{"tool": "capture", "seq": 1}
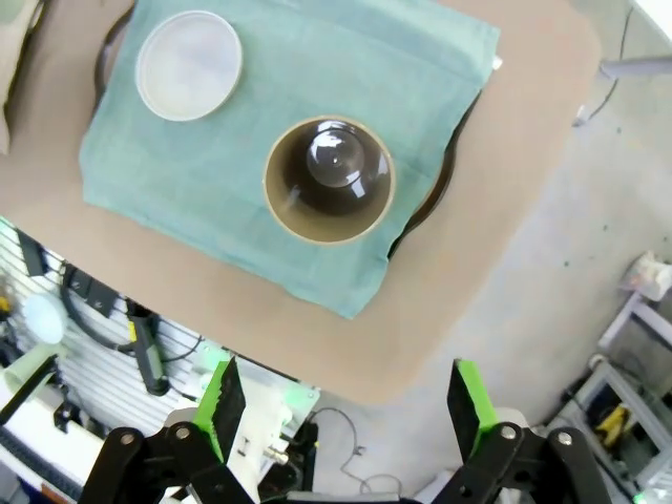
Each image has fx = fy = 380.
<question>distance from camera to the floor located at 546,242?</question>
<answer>52.8 inches</answer>
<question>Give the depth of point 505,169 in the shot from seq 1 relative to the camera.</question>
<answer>15.5 inches</answer>
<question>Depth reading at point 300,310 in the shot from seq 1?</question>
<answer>18.3 inches</answer>
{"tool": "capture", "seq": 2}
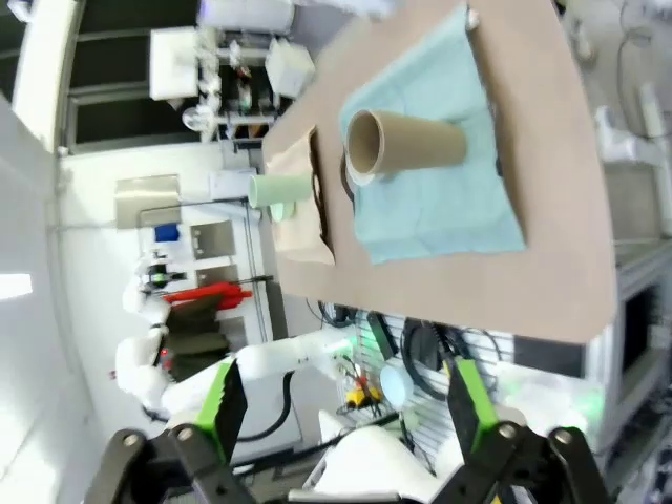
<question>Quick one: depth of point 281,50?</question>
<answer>104.5 inches</answer>
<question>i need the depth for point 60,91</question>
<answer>133.3 inches</answer>
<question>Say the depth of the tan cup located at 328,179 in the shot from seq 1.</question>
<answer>15.0 inches</answer>
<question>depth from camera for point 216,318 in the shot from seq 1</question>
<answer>18.7 inches</answer>
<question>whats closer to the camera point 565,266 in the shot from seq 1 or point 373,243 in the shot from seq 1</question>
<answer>point 373,243 in the shot from seq 1</answer>
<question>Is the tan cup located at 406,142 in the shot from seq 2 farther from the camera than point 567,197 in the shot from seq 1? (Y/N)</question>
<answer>N</answer>
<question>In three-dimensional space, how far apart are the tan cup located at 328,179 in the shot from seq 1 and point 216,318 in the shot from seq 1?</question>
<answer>9.3 inches</answer>
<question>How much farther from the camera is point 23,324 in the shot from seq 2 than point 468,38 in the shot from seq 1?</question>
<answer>88.1 inches</answer>
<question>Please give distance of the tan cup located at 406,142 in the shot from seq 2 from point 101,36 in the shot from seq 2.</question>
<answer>206.1 inches</answer>
